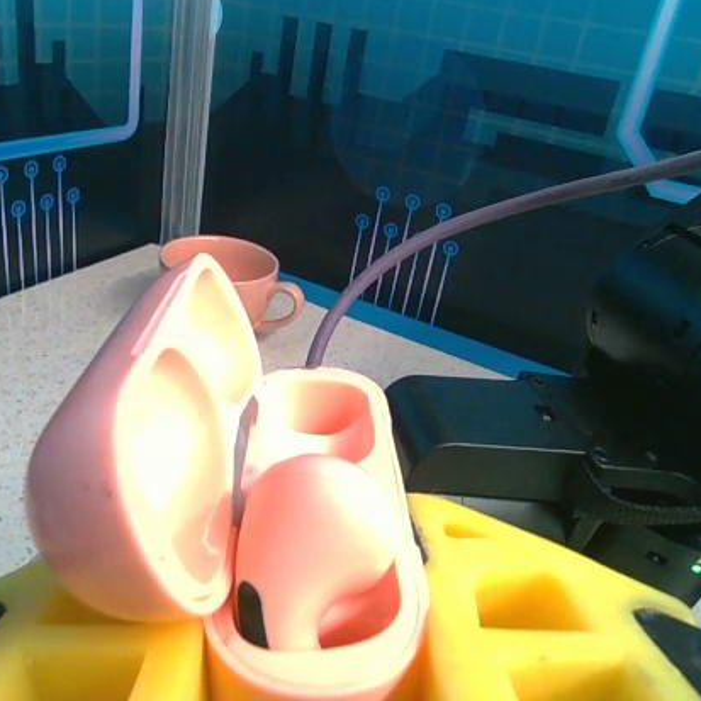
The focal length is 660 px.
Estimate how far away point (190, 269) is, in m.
0.09
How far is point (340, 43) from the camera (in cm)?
73.3
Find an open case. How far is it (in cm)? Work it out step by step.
Pixel: (168, 455)
Opposite edges: (79, 379), (422, 641)
Size in pixels = sqrt((422 - 79)^2 + (641 - 379)^2) = 432 px
Actual size ≈ 3.9 cm
Depth = focal length * actual size / size in pixels = 660 * 3.9 / 432 = 6.0 cm
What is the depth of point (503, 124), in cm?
67.6
